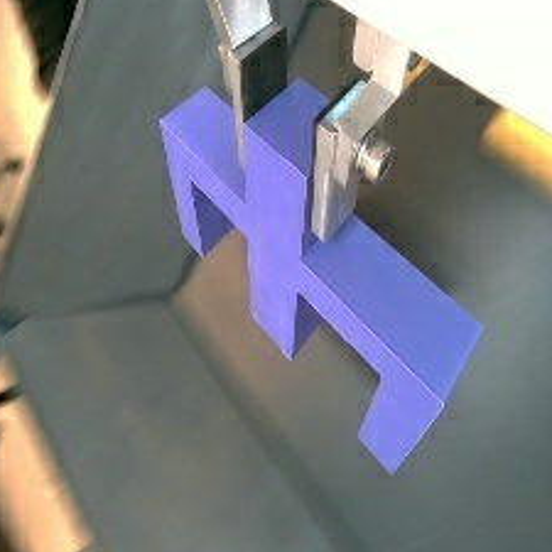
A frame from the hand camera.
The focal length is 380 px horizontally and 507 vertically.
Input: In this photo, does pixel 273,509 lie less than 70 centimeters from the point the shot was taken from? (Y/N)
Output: Y
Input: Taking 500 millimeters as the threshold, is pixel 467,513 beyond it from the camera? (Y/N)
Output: N
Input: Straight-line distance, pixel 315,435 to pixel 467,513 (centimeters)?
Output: Close to 16.4 centimeters.
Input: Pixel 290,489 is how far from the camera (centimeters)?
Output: About 45.1 centimeters from the camera.
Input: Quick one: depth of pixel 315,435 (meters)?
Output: 0.454 meters from the camera.
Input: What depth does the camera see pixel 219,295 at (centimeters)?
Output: About 51.1 centimeters.
